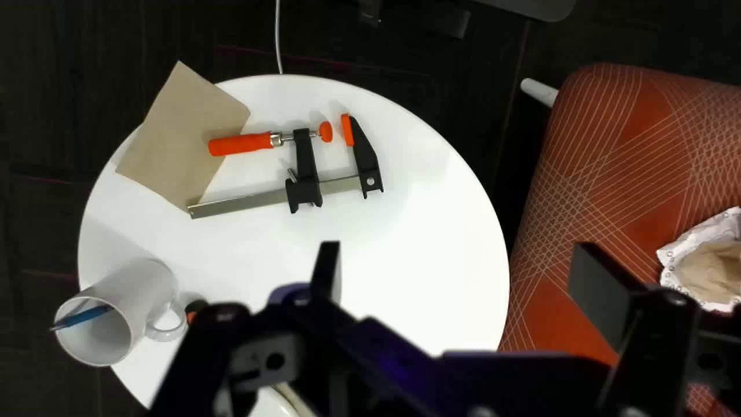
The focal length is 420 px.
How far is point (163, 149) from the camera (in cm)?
54.3
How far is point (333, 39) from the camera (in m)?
1.21
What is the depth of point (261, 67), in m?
1.21
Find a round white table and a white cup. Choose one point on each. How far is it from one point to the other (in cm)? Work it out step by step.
Round white table: pixel (404, 242), depth: about 57.6 cm
White cup: pixel (144, 289), depth: about 53.1 cm
Offset across the image: about 33.3 cm
Depth offset = 57.6 - 53.1 = 4.5 cm
Total distance = sqrt(offset across the image^2 + depth offset^2) = sqrt(33.3^2 + 4.5^2) = 33.6 cm
